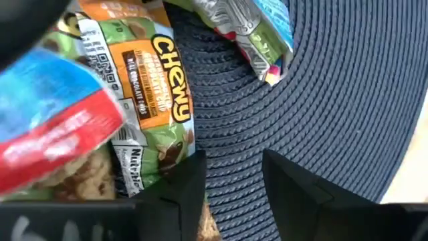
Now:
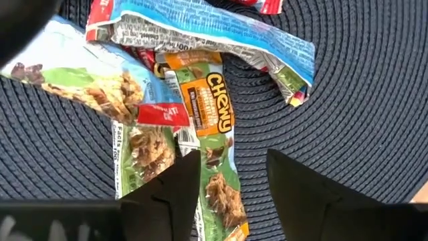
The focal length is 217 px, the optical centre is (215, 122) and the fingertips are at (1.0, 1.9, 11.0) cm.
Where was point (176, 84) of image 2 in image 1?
[101, 45]
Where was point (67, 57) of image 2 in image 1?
out of view
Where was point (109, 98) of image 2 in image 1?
out of view
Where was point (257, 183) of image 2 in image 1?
[230, 190]
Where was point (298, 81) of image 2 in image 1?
[276, 48]
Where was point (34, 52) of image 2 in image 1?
out of view
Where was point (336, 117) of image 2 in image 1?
[312, 101]
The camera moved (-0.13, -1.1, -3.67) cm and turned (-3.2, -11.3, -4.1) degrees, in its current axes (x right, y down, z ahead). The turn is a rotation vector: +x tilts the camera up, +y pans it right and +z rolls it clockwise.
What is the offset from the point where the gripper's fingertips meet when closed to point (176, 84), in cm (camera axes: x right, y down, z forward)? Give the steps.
Same point in image 1: (101, 45)
Lens distortion: small
Corrected for the turn = (101, 45) rotated by (3.2, 11.3, 4.1) degrees = (155, 31)
Disparity in y = 31 − 84 = -53 px
Pixels from centre = 31 − 122 = -91 px
Depth = (focal length × move down − pixels from centre × move ahead) / disparity = (217 × (-1.1) − (-91) × (-3.67)) / (-53) = (-238.7 − 333.97) / (-53) = -572.67 / (-53) = 10.8 cm
Right of the camera = (x − centre x) × depth / focal length = (176 − 215) × 10.8 / 217 = -1.9 cm
Down from the camera = (y − centre y) × depth / focal length = (84 − 122) × 10.8 / 217 = -1.9 cm
From the fingertips = (right, down, depth) − fingertips = (-1.9, -1.9, 10.8) − (1.0, 1.9, 11.0) = (-2.9, -3.8, -0.2) cm
Would the fingertips close on that exact spot? no
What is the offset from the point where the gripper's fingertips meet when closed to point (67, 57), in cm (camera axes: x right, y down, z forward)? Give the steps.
Same point in image 1: out of view, so can't triangulate
Estimated depth ≈ 9.2 cm
Right of the camera = (x − centre x) × depth / focal length = (67 − 215) × 9.2 / 217 = -6.3 cm
Down from the camera = (y − centre y) × depth / focal length = (57 − 122) × 9.2 / 217 = -2.8 cm
From the fingertips = (right, down, depth) − fingertips = (-6.3, -2.8, 9.2) − (1.0, 1.9, 11.0) = (-7.3, -4.7, -1.8) cm
Would the fingertips close on that exact spot? no
